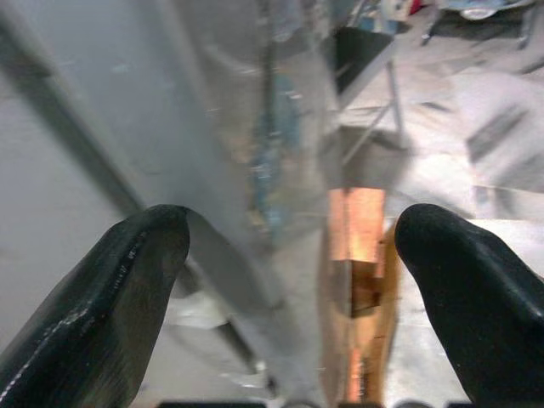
what is distance between point x=361, y=314 and point x=148, y=214
In m, please. Reply in plain English.
It comes to 0.807 m.
In this picture, how far from the camera is point x=386, y=379, in m? Reply in plain English.
Around 0.721 m.
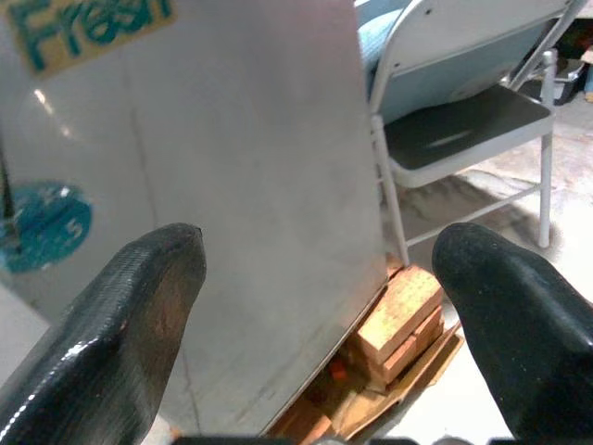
what is distance between point x=233, y=60 and point x=277, y=365
In m, please. Reply in plain English.
It comes to 0.419 m.
In this picture, how far from the camera is point x=98, y=225, in m? Reply in plain English.
Around 0.299 m.
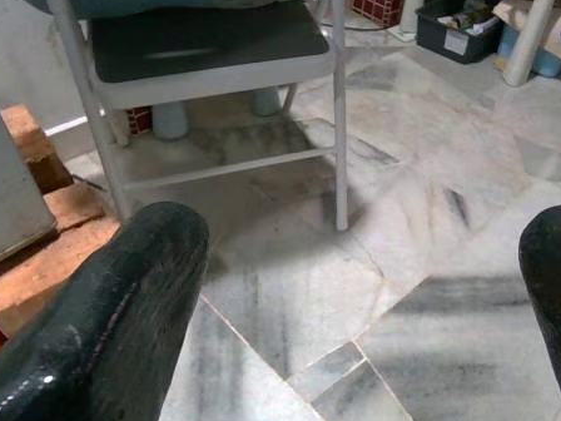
what is distance between point x=288, y=124 and point x=442, y=223
In m, please. Reply in plain English.
It comes to 0.464 m.
In this picture, how far from the camera is point x=403, y=384, in m? Reply in plain English.
Around 0.802 m.
